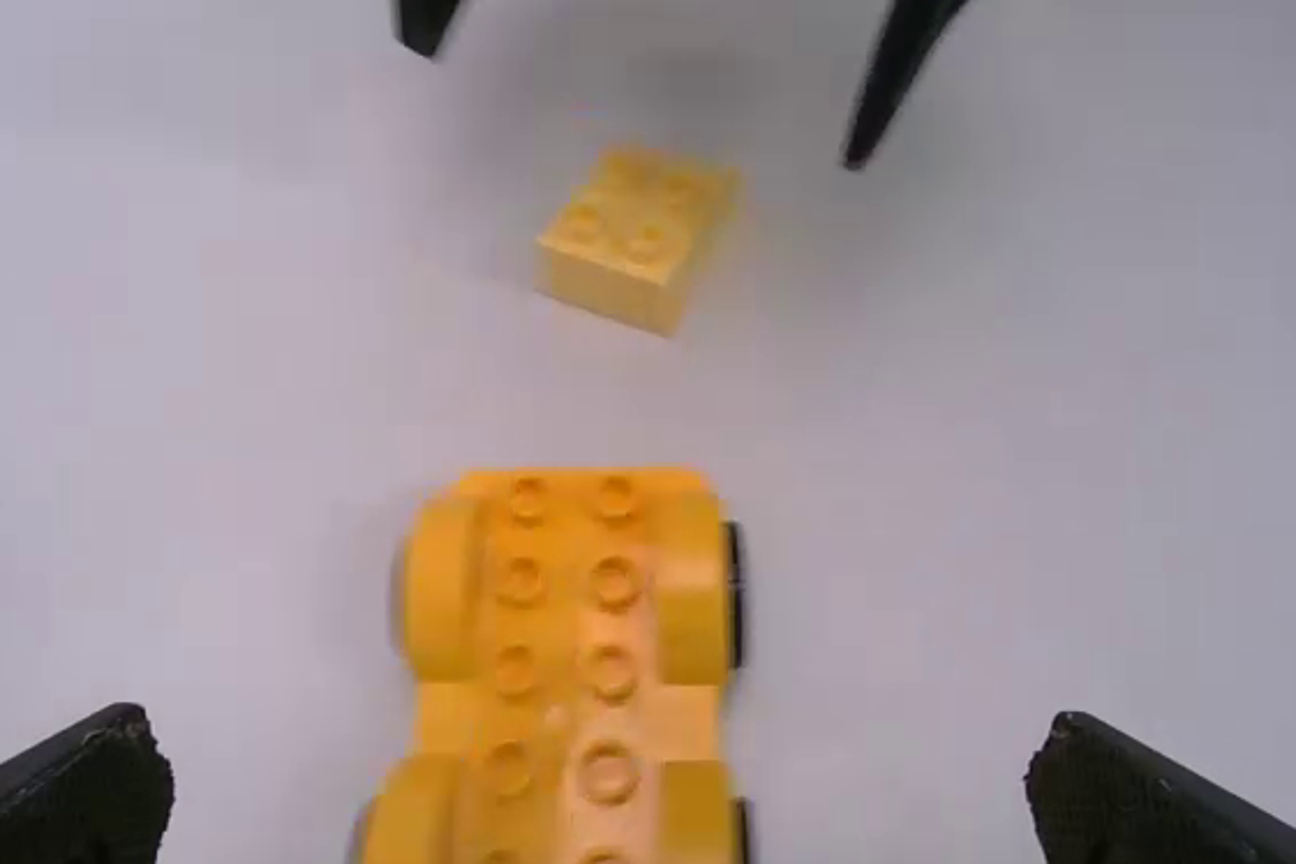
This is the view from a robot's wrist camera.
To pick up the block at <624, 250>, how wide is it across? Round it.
3 centimeters

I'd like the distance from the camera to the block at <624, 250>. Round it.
20 centimeters

